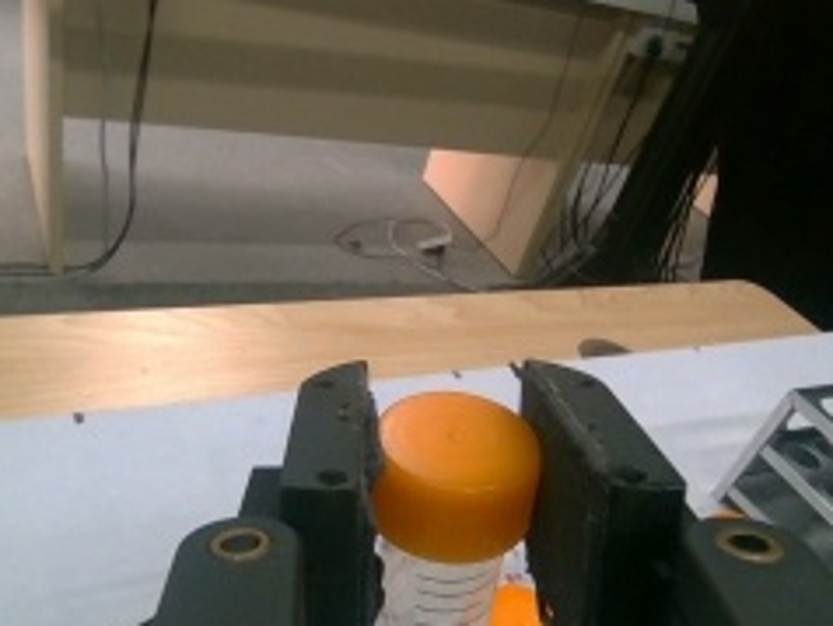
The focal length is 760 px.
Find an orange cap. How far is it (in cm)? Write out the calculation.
Position in the image: (463, 459)
Edges: (387, 469), (532, 488)
Size in the image = √((532 - 387)² + (488 - 469)²) = 146 px
True size ≈ 1.8 cm
Depth = focal length · true size / size in the image = 760 · 1.8 / 146 = 9.4 cm
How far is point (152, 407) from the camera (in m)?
0.344
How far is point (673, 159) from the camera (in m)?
1.424
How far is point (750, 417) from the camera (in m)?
0.460
